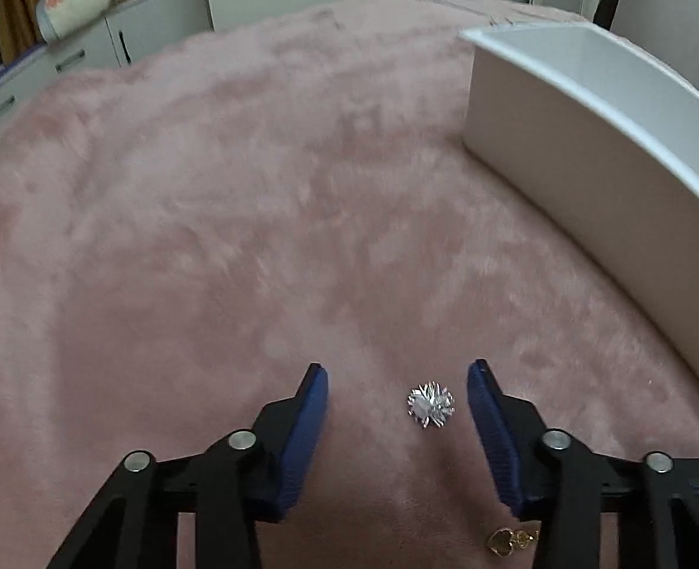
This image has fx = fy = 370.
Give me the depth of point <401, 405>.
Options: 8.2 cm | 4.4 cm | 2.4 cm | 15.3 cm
15.3 cm
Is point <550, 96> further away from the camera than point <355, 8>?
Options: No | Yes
No
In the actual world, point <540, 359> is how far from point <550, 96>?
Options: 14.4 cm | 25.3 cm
14.4 cm
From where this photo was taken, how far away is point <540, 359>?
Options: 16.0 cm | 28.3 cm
16.0 cm
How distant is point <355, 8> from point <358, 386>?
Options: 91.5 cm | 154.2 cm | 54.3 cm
54.3 cm
